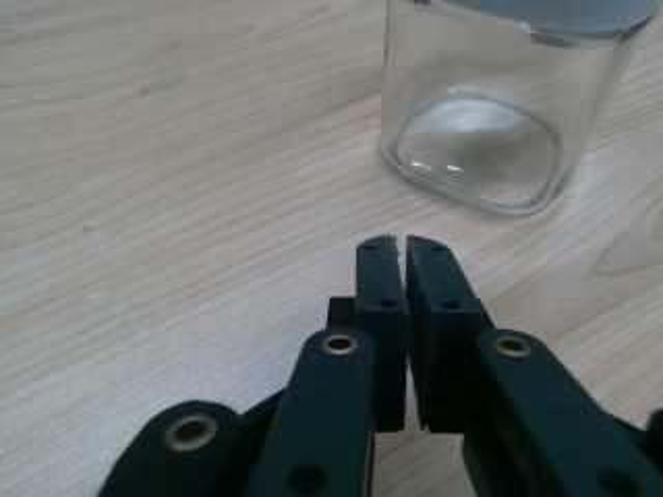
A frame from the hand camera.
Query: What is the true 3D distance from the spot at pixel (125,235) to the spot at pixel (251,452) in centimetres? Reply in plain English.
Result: As the crow flies, the spot at pixel (125,235) to the spot at pixel (251,452) is 12.4 cm.
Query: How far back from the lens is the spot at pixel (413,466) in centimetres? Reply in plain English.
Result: The camera sees the spot at pixel (413,466) at a depth of 11.0 cm.
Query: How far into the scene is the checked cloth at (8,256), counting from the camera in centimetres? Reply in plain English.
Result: I can't answer that: there isn't a checked cloth in the photo.
